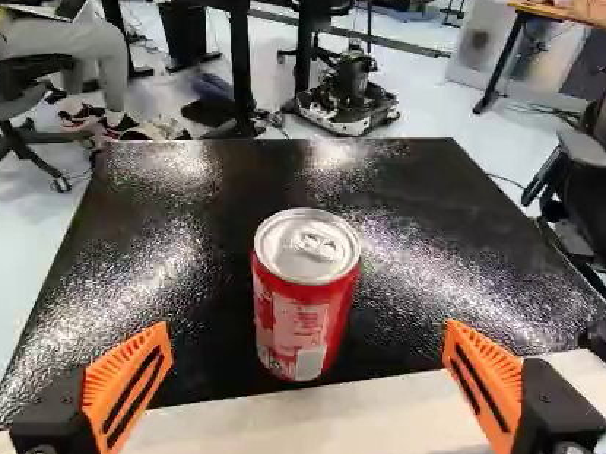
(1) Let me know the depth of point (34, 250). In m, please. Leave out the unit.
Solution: 1.35
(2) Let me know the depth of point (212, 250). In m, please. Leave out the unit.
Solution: 0.31
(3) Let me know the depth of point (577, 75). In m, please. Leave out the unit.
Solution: 2.70
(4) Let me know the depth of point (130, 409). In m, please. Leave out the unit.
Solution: 0.14
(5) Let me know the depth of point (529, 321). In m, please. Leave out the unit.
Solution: 0.27
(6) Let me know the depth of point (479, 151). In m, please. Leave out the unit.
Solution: 2.31
